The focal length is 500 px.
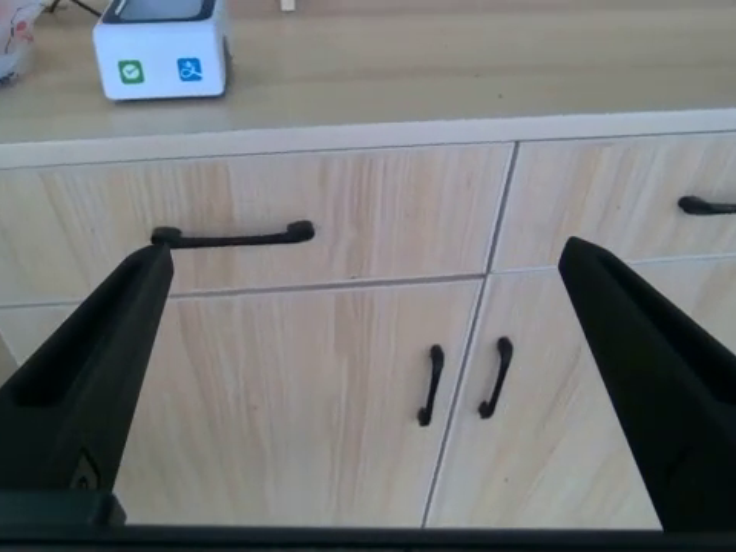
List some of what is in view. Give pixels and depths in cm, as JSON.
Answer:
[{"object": "scanner", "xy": [161, 55], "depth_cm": 38.0}]

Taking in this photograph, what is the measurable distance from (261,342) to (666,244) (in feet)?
1.421

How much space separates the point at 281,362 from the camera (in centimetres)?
54.6

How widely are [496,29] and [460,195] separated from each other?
0.263m

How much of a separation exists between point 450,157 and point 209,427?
41.4 centimetres

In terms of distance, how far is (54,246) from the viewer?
396mm

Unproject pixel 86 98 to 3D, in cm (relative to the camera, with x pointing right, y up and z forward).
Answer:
(-23.5, 14.8, 40.1)

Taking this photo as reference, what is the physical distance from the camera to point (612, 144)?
1.439ft

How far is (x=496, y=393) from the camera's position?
0.601m

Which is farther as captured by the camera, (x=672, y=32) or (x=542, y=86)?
(x=672, y=32)

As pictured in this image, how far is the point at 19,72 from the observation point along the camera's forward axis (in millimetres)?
437

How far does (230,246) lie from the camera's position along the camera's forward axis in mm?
409

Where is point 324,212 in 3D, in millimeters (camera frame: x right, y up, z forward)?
(-37, 53, 421)

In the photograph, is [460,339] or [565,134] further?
[460,339]

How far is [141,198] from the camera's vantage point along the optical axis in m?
0.382

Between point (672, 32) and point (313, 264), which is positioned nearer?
point (313, 264)

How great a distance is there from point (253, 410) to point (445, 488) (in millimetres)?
342

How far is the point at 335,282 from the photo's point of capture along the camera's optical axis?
0.480 meters
